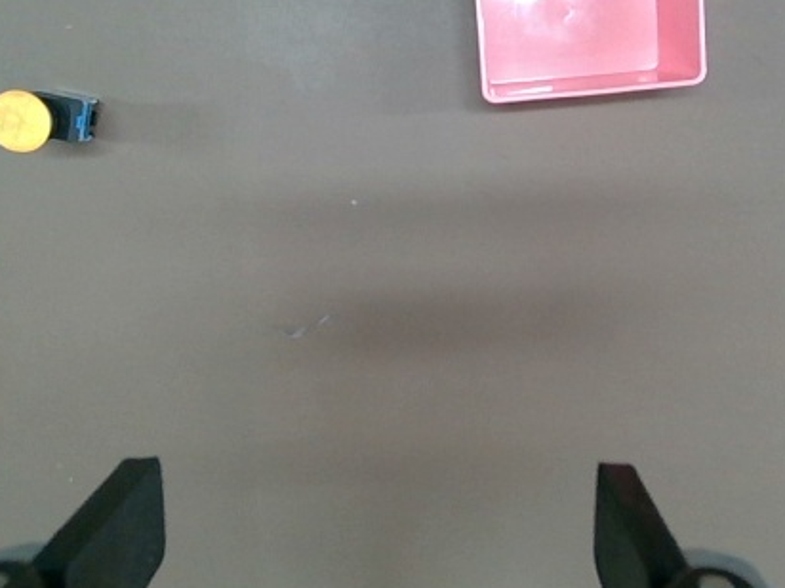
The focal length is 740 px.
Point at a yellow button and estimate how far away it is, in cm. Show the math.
Location: (18, 115)
Edges: (20, 90), (20, 151)
Apparent span = 151 - 90 = 61 px
Real span ~ 3.8 cm
Distance from the camera = focal length * real span / apparent span = 740 * 3.8 / 61 = 46.1 cm
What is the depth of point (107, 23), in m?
0.524
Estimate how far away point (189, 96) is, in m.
0.535
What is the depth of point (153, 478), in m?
0.144
